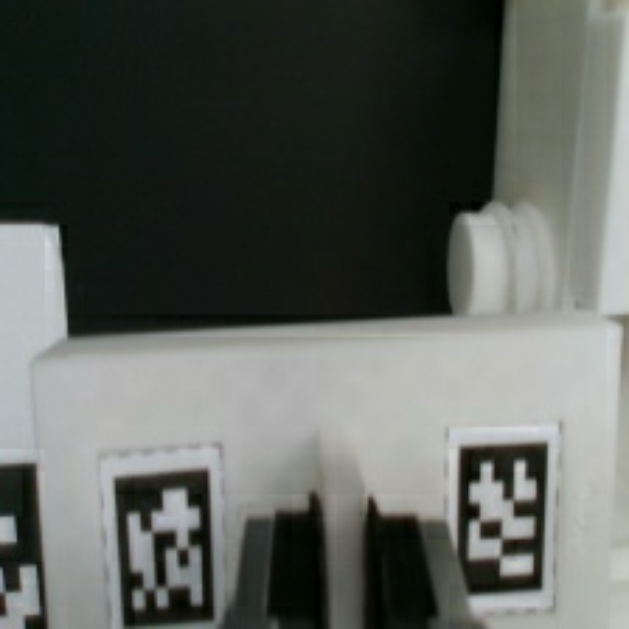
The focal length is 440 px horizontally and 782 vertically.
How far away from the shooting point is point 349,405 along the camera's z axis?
11.3 cm

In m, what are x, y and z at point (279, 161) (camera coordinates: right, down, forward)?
(-0.014, -0.030, 0.161)

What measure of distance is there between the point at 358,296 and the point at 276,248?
0.03 metres

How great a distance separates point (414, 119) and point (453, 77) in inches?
0.66

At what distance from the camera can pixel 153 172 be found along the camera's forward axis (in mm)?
156

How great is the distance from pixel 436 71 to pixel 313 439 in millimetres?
96

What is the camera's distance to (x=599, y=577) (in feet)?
0.39

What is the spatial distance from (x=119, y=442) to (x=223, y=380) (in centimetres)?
2.7

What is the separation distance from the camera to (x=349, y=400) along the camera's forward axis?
0.11 meters

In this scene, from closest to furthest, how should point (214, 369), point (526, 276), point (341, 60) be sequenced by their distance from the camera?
1. point (214, 369)
2. point (526, 276)
3. point (341, 60)

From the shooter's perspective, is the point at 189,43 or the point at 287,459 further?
the point at 189,43

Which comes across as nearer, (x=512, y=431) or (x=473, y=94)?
(x=512, y=431)

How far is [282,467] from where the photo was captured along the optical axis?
11.4 centimetres

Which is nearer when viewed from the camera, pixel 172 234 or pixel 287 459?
pixel 287 459

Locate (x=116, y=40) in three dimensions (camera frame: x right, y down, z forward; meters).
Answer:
(-0.067, -0.050, 0.148)

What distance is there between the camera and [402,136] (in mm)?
165

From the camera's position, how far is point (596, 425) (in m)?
0.12

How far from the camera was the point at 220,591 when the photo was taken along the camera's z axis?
0.12 m

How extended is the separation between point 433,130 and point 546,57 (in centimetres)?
4.0

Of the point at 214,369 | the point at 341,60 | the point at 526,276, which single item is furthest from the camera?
the point at 341,60

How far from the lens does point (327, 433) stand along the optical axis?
0.11 m

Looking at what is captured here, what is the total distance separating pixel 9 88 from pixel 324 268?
4.38 inches

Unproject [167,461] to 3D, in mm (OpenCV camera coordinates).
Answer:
(-38, 22, 113)
